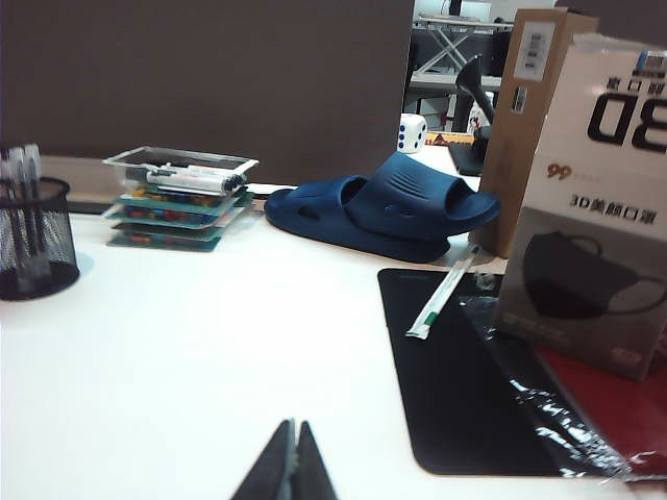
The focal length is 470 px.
Okay, point (139, 438) versus point (343, 122): which one's closer to the camera?
The nearer one is point (139, 438).

Determine whether point (574, 31) is positioned at a distance of less than 20 centimeters from the camera. Answer yes or no.
no

Which is closer: point (414, 330), point (82, 175)?
I'd say point (414, 330).

